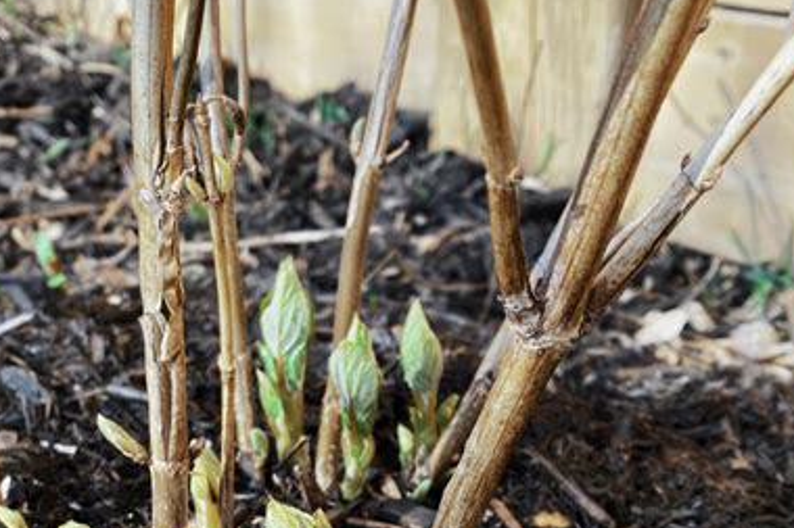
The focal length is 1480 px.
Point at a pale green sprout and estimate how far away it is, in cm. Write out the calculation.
Location: (285, 355)
Edges: (281, 458), (287, 257)
Apparent size = √((287 - 281)² + (458 - 257)²) = 201 px
Real size ≈ 7.1 cm
Distance from the camera = focal length × real size / apparent size = 1480 × 7.1 / 201 = 52.3 cm
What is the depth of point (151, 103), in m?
0.39
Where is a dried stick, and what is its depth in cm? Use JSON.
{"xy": [375, 165], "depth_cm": 48.5}
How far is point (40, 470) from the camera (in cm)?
54.2
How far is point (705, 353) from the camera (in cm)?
70.0
